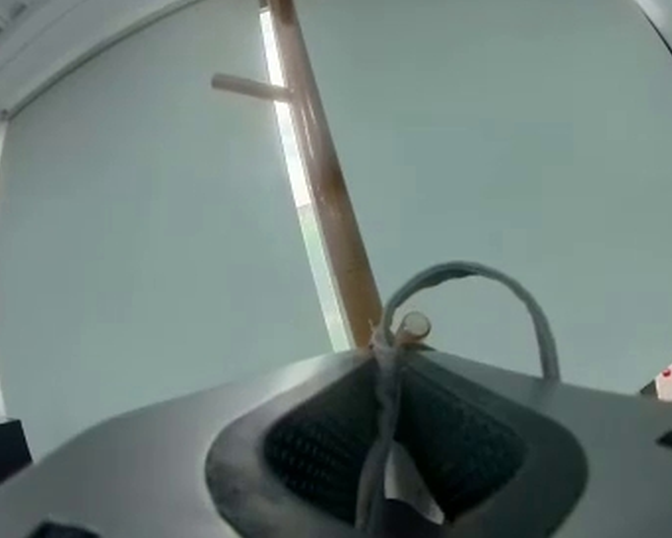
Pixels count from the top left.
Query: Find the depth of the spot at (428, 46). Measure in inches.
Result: 31.6 in.
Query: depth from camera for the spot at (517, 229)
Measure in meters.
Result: 0.762 m.
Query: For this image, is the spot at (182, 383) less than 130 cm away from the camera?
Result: Yes.
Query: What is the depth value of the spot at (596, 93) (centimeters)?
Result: 69.3 cm.
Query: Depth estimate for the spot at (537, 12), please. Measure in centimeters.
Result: 72.1 cm.
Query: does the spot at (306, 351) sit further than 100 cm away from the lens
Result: No.
